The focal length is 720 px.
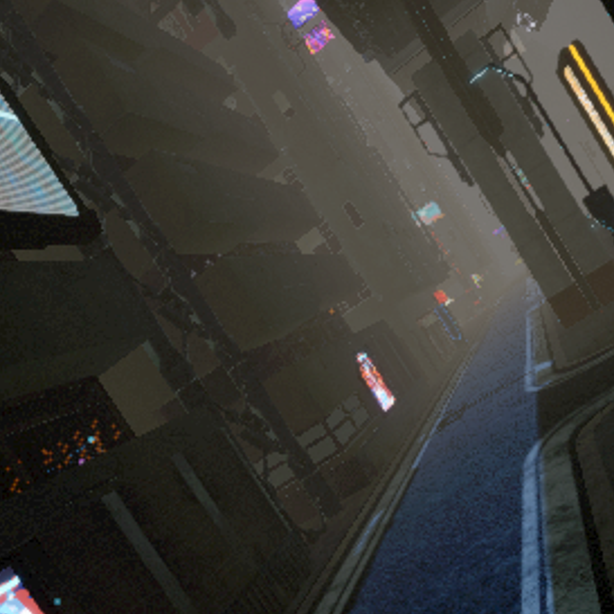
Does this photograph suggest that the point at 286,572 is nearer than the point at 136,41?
Yes

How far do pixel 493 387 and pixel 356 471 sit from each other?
536cm

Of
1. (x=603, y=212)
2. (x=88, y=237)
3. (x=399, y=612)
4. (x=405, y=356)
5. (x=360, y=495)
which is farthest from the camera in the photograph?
(x=405, y=356)

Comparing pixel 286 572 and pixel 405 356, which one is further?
pixel 405 356

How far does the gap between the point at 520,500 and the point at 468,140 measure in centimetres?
1596

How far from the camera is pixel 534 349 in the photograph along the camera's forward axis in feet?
74.1

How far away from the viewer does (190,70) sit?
2647 cm

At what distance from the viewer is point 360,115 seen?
8340 cm

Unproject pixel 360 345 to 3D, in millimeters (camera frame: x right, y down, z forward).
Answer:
(1802, 1381, 23612)

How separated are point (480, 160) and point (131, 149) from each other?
407 inches

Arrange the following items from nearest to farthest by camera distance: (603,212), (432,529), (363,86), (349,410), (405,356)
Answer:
1. (432,529)
2. (603,212)
3. (349,410)
4. (405,356)
5. (363,86)

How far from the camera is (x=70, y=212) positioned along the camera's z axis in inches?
481

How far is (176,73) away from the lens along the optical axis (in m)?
26.0

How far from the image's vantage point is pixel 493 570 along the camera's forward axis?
7424 millimetres

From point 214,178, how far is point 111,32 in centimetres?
455

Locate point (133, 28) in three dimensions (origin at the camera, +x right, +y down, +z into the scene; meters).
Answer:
(-4.90, -7.70, 22.62)

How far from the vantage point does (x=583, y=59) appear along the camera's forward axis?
17690 millimetres

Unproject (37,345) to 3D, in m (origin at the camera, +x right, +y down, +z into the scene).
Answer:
(-3.59, 0.58, 9.81)

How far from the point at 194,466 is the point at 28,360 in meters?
3.00

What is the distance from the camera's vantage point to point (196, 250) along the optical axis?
20.0 metres

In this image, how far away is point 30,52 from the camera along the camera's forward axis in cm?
1726

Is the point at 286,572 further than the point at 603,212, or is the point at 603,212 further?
the point at 603,212

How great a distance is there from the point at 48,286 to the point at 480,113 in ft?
50.3
